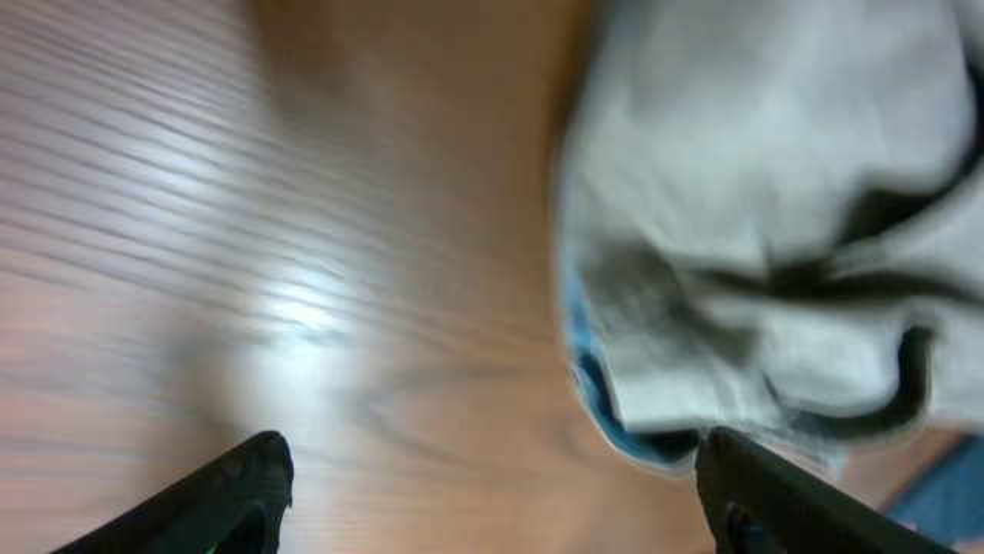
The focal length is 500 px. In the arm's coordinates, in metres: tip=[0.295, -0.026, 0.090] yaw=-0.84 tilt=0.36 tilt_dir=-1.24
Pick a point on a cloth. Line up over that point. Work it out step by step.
Cloth: pixel (726, 320)
Spot straight below the gripper: (397, 218)
Offset right in the picture ≈ 0.120 m
Offset up in the picture ≈ -0.044 m
Picture right, in the arm's axes = (cos(yaw), sin(yaw)) = (cos(-0.84), sin(-0.84)) = (0.667, -0.745)
Picture up, in the arm's axes = (-sin(yaw), cos(yaw)) = (0.745, 0.667)
Move = offset right × picture right + offset up × picture up = 0.120 × (0.667, -0.745) + (-0.044) × (0.745, 0.667) = (0.047, -0.119) m
Target = tip + move = (0.295, -0.026) + (0.047, -0.119) = (0.342, -0.145) m
Length of the move = √(0.047² + (-0.119)²) = 0.128 m
Lined up before moving (within 0.02 m)? 0.128 ≥ 0.02, so no
